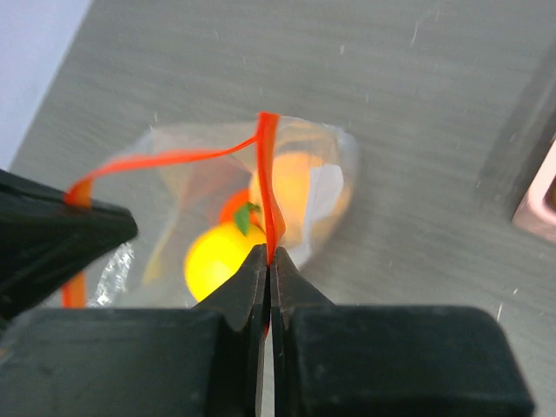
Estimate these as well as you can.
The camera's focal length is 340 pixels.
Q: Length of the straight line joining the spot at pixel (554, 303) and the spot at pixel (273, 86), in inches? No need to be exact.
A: About 15 inches.
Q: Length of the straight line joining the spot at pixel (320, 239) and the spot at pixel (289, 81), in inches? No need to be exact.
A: About 8 inches.
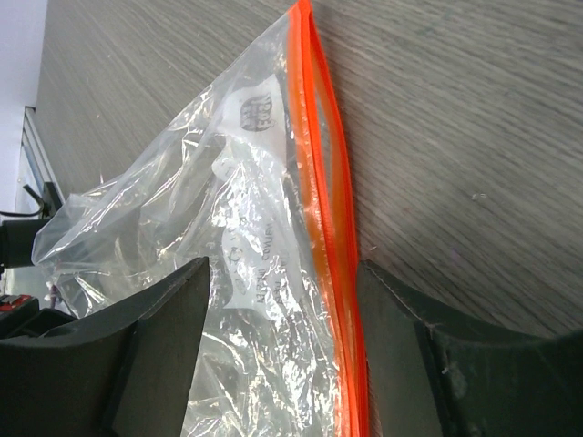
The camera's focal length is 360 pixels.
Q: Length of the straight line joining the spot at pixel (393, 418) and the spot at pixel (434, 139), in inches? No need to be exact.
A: About 4 inches.
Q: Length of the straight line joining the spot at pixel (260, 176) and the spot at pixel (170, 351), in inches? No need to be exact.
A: About 4 inches.
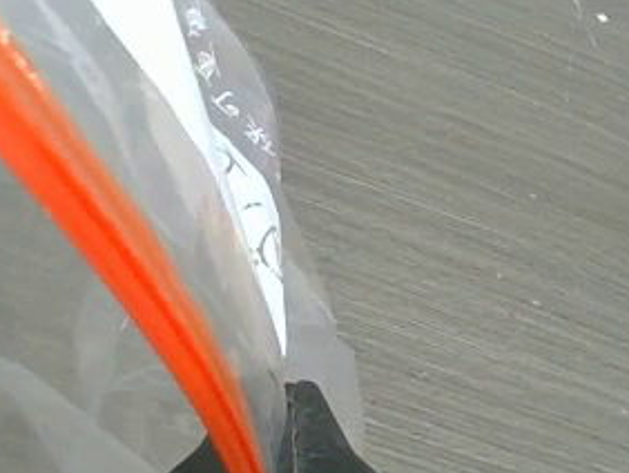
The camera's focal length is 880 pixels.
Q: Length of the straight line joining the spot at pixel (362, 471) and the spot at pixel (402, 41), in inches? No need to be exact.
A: About 16 inches.
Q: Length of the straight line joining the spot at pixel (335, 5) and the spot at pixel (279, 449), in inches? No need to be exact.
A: About 16 inches.
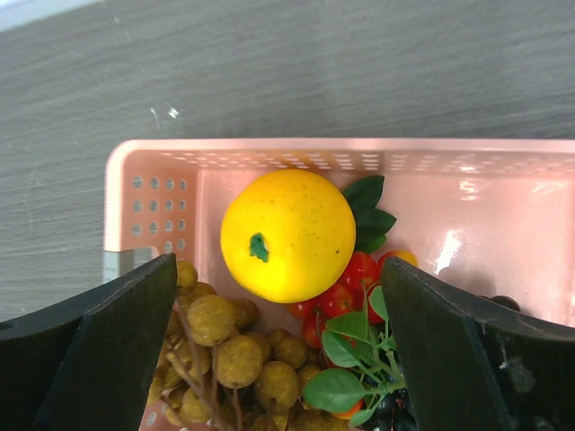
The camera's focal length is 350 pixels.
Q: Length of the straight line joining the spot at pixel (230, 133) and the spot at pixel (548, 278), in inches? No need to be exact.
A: About 9 inches.
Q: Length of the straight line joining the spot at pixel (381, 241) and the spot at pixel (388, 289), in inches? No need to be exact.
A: About 4 inches.
